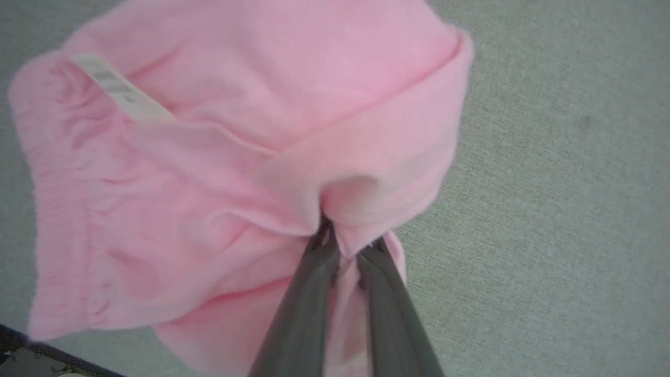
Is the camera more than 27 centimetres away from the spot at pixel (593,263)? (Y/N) N
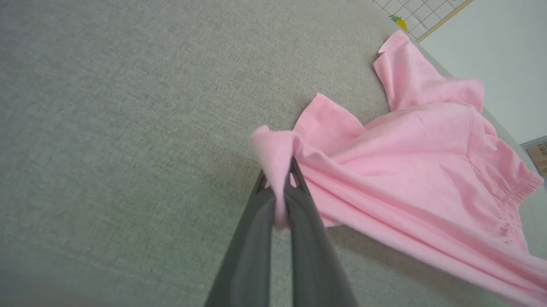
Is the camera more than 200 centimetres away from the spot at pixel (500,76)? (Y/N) N
